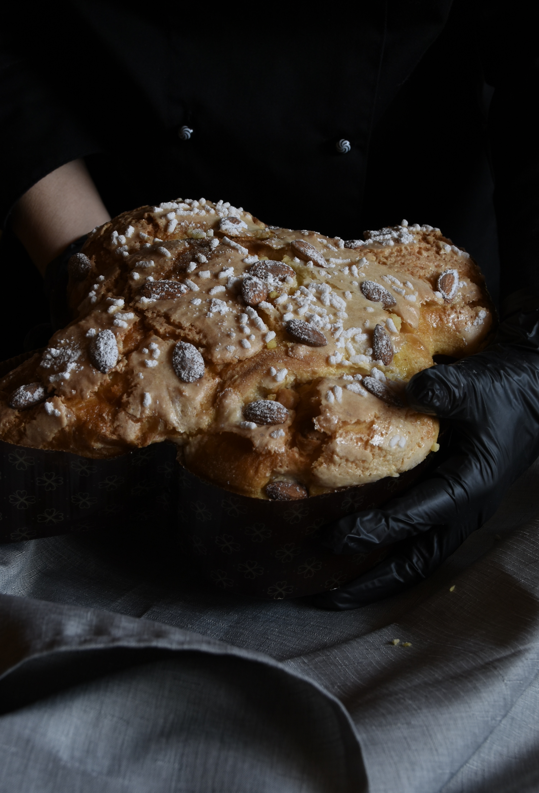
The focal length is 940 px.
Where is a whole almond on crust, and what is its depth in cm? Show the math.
Pixel: (162, 289)
Opposite edges: (140, 290), (188, 289)
Span in the image = sqrt((188 - 140)^2 + (290 - 289)^2) = 48 px
True span ≈ 2.3 cm
Distance = focal length * true span / span in the image = 940 * 2.3 / 48 = 45.0 cm
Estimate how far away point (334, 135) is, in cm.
57.3
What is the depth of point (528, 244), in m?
0.54
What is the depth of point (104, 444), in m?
0.43
